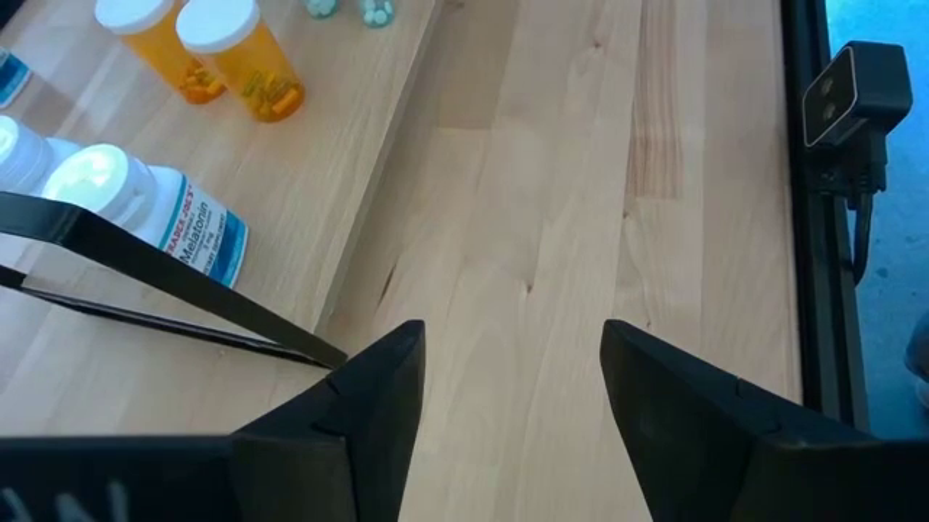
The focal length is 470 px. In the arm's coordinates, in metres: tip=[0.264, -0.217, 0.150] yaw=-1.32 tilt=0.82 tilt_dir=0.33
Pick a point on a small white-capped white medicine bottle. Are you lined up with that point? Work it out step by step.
Small white-capped white medicine bottle: at (142, 196)
Going straight down, the gripper lands at: (515, 435)
Gap right in the picture ≈ -0.154 m
Gap up in the picture ≈ 0.084 m
Picture right, in the arm's axes = (cos(yaw), sin(yaw)) = (cos(-1.32), sin(-1.32)) = (0.248, -0.969)
Picture up, in the arm's axes = (-sin(yaw), cos(yaw)) = (0.969, 0.248)
Move = gap right × picture right + gap up × picture up = -0.154 × (0.248, -0.969) + 0.084 × (0.969, 0.248) = (0.043, 0.170) m
New position = tip + move = (0.264, -0.217) + (0.043, 0.170) = (0.307, -0.047) m
Length of the move = √(0.043² + 0.170²) = 0.175 m
Lined up (within 0.02 m)? 0.175 ≥ 0.02, so no
